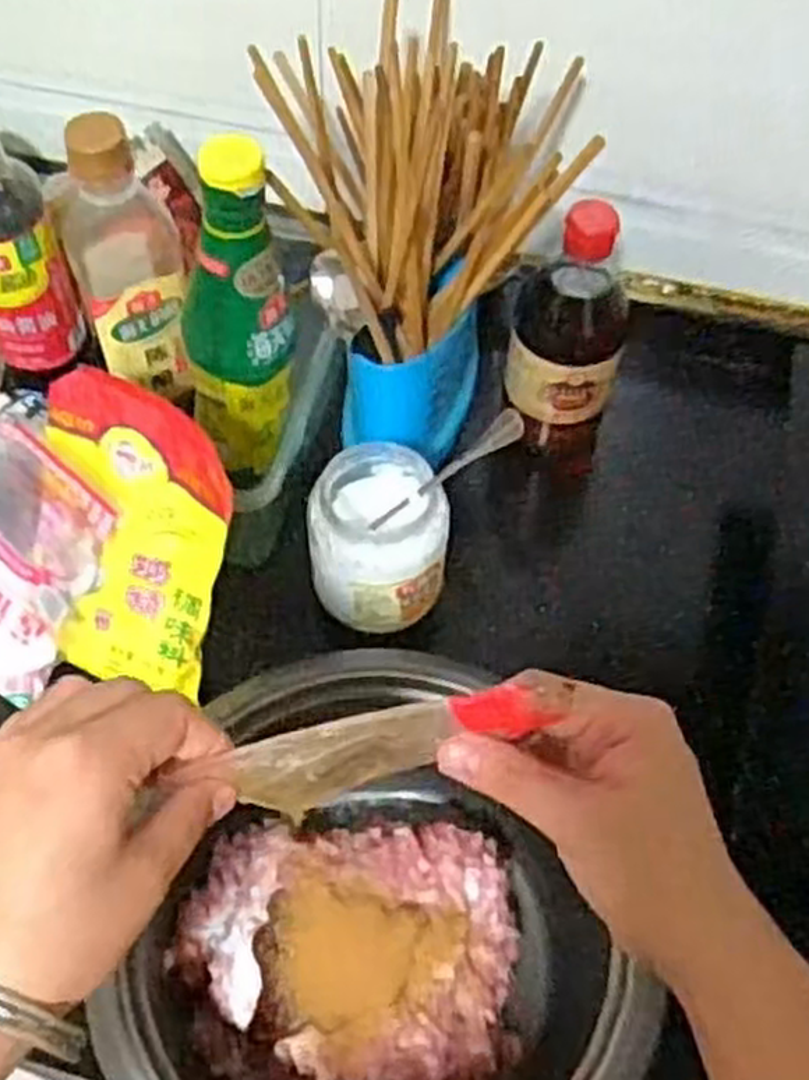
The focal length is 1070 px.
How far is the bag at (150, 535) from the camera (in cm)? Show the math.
Edges: (132, 382), (156, 689)
Real span: about 17.5 cm
Apparent span = sqrt((156 - 132)^2 + (689 - 382)^2) = 308 px
Depth = focal length * real span / apparent span = 1070 * 17.5 / 308 = 60.8 cm
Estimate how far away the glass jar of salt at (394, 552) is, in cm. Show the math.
Edges: (380, 442), (380, 634)
Real span: about 11.6 cm
Apparent span = 634 - 442 = 192 px
Depth = focal length * real span / apparent span = 1070 * 11.6 / 192 = 64.6 cm
